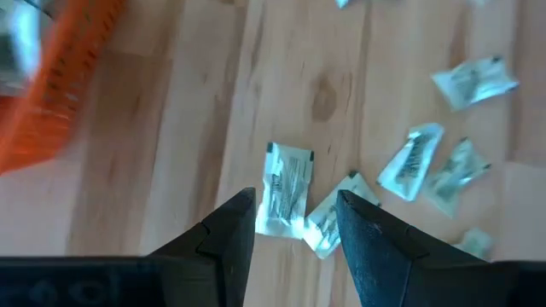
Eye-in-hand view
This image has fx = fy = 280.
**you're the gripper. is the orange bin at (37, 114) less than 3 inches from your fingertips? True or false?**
false

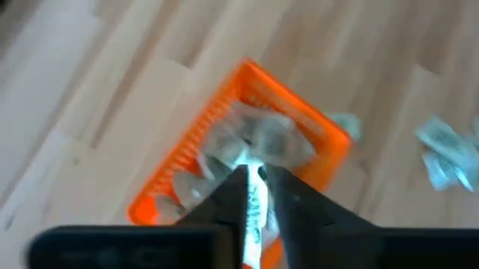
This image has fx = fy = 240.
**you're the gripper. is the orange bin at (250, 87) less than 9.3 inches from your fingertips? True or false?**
true

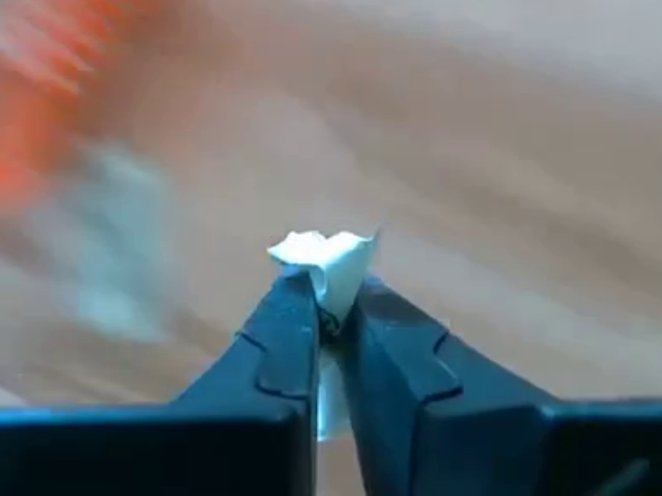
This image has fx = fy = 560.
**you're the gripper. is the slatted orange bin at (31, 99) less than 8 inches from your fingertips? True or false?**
true

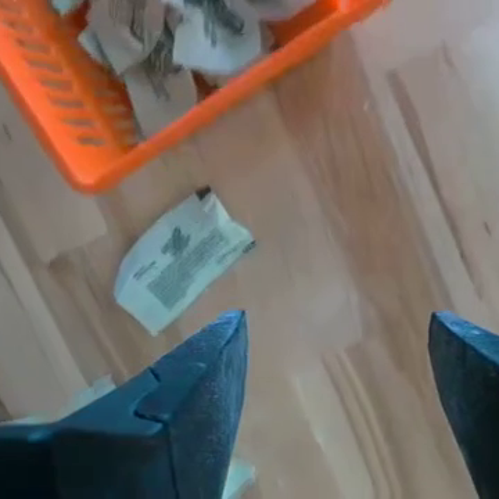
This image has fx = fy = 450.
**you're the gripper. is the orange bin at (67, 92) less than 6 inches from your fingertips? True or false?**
true

